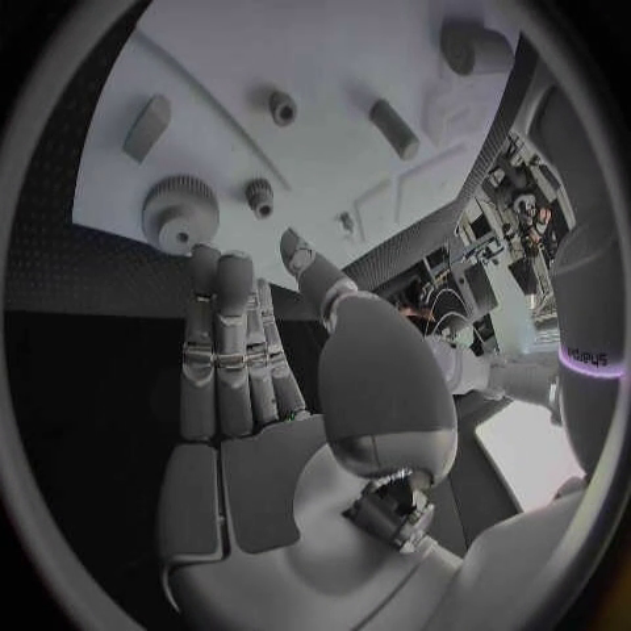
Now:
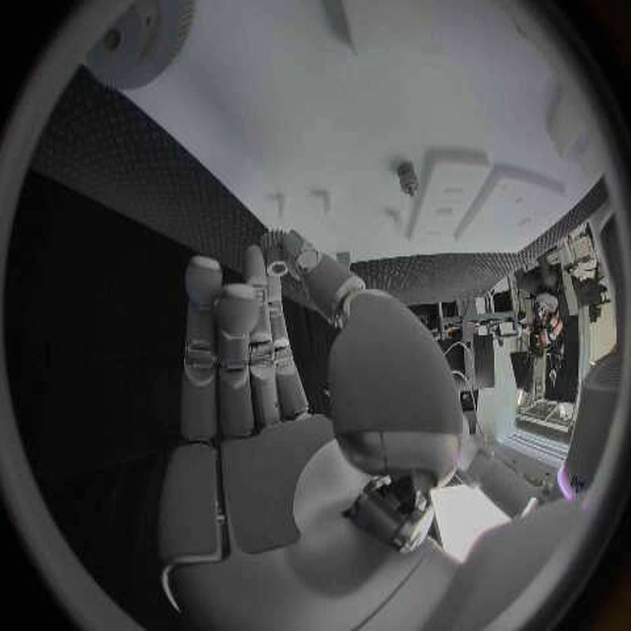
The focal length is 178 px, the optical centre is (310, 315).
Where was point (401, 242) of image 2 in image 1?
[361, 246]
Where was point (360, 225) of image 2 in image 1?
[330, 253]
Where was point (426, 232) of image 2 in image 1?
[375, 232]
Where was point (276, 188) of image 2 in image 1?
[273, 261]
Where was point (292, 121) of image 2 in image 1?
[276, 230]
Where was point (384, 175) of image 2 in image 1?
[333, 225]
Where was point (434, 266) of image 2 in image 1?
[395, 244]
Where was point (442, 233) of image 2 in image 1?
[386, 226]
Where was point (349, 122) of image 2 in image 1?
[305, 216]
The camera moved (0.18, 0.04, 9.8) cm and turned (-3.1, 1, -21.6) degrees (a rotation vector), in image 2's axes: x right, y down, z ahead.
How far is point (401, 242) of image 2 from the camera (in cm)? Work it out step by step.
Match in image 1: (361, 246)
Lens distortion: too large to triangulate
Depth: about 21.4 cm
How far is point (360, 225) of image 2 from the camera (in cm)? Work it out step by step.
Match in image 1: (330, 253)
Lens distortion: too large to triangulate
Depth: about 18.8 cm
